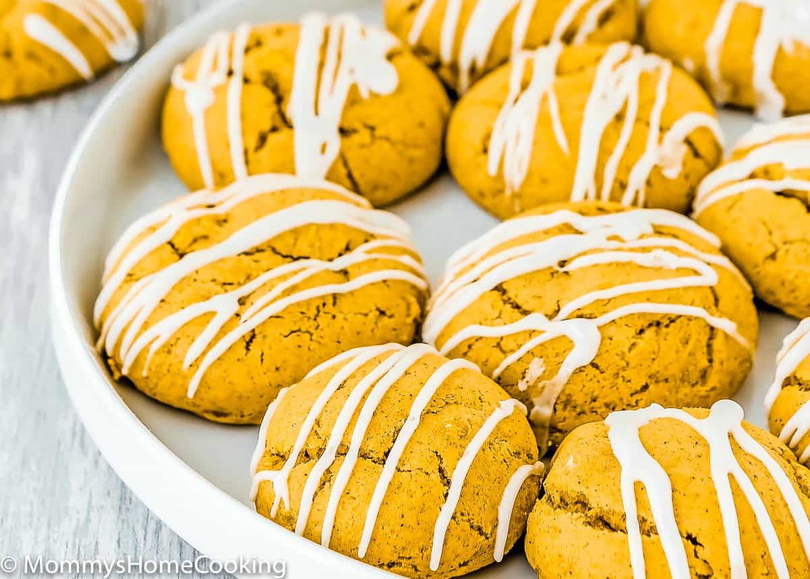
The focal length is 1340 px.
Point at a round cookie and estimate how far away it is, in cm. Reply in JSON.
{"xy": [254, 291], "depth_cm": 25.8}
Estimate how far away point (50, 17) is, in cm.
33.0
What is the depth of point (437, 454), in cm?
23.2
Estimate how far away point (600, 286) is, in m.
0.254
